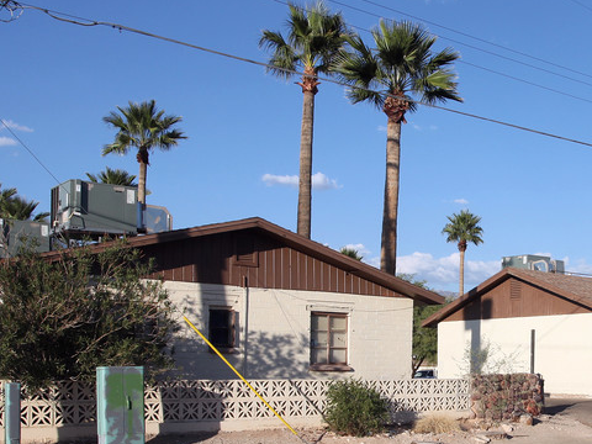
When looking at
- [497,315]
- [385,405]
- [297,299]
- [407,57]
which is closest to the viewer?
[385,405]

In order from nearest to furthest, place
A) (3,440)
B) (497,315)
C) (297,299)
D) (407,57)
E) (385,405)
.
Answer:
1. (3,440)
2. (385,405)
3. (297,299)
4. (407,57)
5. (497,315)

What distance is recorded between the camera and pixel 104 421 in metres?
12.9

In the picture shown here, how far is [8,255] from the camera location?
14.3 metres

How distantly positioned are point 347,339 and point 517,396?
4.08m

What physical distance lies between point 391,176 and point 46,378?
14490mm

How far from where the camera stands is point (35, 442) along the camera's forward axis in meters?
13.8

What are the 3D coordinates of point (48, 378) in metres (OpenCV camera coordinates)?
(-3.78, 2.41, 13.80)

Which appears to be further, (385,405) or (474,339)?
(474,339)

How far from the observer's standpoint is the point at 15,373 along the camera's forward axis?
13592 mm

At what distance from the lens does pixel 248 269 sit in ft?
63.1

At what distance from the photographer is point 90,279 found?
14328 mm

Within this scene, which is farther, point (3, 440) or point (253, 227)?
point (253, 227)

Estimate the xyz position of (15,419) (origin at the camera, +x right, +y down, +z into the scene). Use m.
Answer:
(-3.89, 2.76, 12.47)

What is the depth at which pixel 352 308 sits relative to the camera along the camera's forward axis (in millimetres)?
20564

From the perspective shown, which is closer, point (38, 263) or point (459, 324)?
point (38, 263)

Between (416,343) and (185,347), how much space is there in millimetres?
30289

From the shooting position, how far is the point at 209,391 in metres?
15.6

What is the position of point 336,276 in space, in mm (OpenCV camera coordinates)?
(931, 1276, 20456)

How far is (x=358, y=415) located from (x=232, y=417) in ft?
7.36

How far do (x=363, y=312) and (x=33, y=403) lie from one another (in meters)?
8.95

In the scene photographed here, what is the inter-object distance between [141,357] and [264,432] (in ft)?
9.80

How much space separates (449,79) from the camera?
2571 cm
